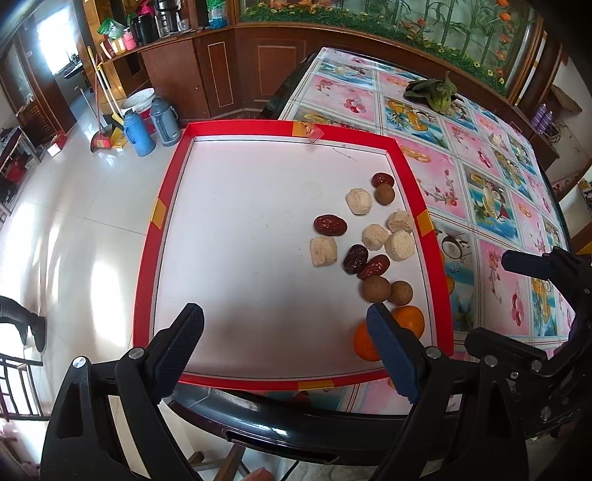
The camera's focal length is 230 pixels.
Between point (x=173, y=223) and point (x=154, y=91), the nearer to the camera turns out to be point (x=173, y=223).
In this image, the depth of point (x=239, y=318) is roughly 17.2 centimetres.
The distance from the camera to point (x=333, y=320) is 17.5 centimetres.
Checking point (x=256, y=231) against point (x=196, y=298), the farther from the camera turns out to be point (x=256, y=231).
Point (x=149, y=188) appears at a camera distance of 121.5 centimetres.
